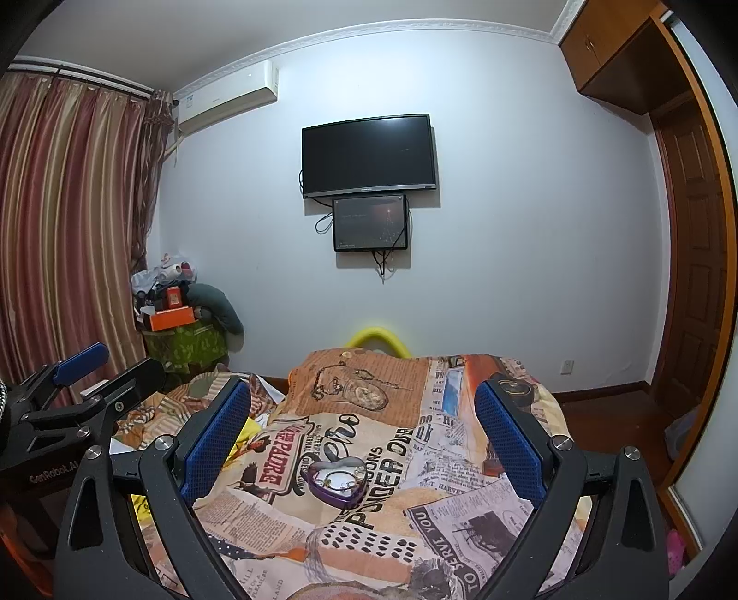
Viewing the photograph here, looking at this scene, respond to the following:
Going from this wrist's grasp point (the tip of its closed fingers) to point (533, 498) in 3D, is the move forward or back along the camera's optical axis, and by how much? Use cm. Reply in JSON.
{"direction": "back", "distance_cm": 6.6}

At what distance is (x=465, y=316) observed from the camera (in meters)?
1.502

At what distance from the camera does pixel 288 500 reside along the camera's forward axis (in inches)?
14.40

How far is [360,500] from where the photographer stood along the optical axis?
38.4 centimetres

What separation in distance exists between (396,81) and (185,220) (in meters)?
1.741

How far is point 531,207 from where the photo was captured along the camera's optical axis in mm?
1299

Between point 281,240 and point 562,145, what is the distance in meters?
1.823

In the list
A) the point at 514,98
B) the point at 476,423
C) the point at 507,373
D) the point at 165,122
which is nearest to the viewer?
the point at 476,423

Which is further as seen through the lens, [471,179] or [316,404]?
[471,179]

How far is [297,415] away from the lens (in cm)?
69.3

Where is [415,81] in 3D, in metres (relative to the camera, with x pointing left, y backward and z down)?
(-0.328, -1.277, -1.324)

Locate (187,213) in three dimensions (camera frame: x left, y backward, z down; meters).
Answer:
(1.287, -1.764, -0.687)

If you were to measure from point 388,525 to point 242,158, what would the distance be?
1.990 meters

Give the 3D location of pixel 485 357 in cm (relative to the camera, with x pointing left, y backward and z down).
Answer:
(-42.2, -87.9, 17.4)

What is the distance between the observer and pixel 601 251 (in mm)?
1231

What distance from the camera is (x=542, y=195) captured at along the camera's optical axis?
49.86 inches

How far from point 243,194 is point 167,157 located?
3.222 feet

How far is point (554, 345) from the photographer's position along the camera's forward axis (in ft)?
4.629

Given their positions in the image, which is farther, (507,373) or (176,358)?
(176,358)

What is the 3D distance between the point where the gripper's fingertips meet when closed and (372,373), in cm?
78.1

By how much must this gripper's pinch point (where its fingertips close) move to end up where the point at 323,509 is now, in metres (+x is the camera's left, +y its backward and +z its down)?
(0.058, -0.230, 0.281)

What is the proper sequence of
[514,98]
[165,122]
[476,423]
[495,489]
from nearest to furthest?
[495,489]
[476,423]
[514,98]
[165,122]

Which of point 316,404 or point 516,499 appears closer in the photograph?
point 516,499

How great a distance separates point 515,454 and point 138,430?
1.089m

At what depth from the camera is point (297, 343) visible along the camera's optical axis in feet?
5.755

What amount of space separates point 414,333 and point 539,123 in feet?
4.900

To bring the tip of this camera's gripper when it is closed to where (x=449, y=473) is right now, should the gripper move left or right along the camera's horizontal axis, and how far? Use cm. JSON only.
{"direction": "right", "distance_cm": 15.4}
